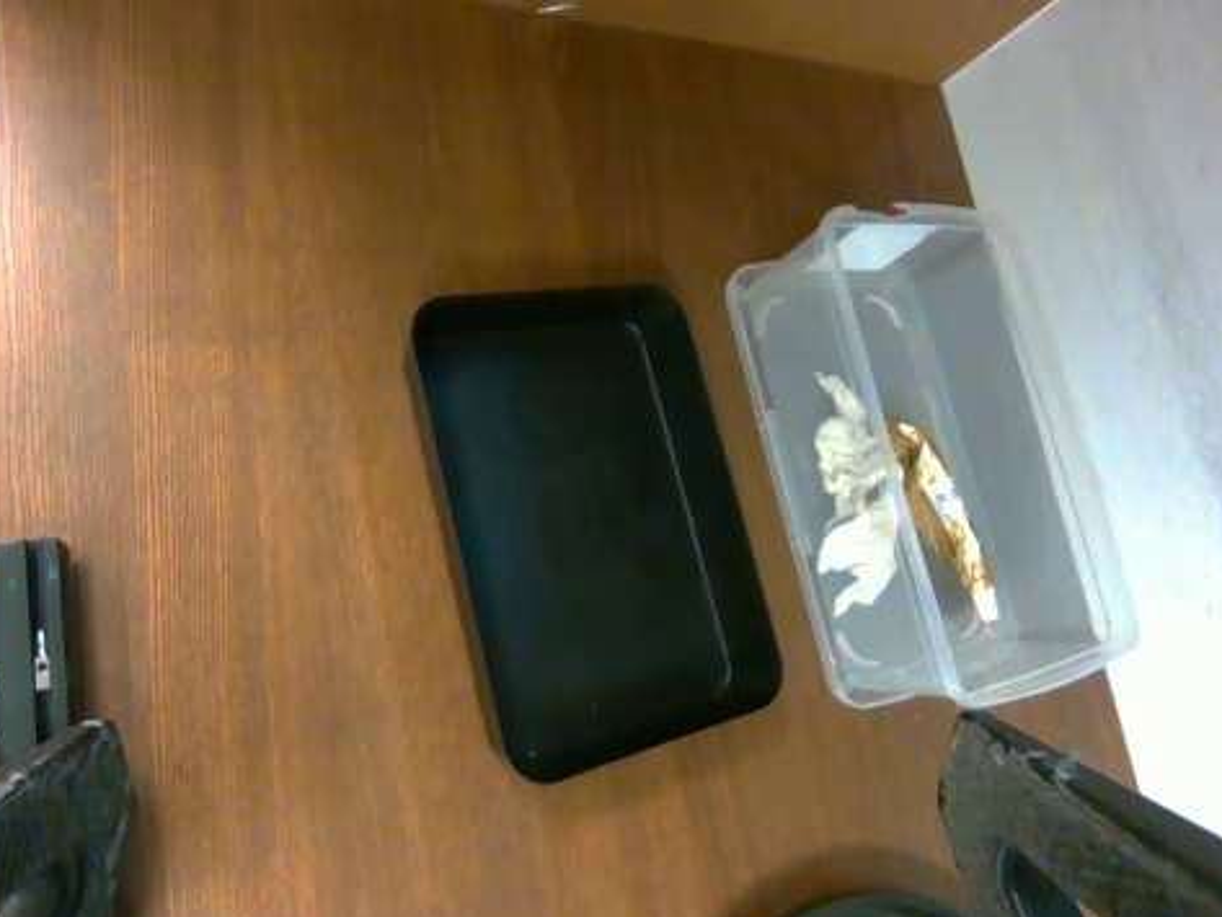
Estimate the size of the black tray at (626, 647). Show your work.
Real size ≈ 27.9 cm
Edge pixels: (527, 296), (650, 745)
Apparent size = √((650 − 527)² + (745 − 296)²) = 466 px
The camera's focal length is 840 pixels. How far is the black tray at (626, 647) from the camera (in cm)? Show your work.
Distance from the camera = focal length × real size ÷ apparent size = 840 × 27.9 ÷ 466 = 50.3 cm
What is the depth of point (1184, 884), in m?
0.061
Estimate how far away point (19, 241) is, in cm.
42.3
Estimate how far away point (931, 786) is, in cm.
58.1
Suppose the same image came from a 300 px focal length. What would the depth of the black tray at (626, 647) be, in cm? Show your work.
Distance from the camera = focal length × real size ÷ apparent size = 300 × 27.9 ÷ 466 = 18.0 cm
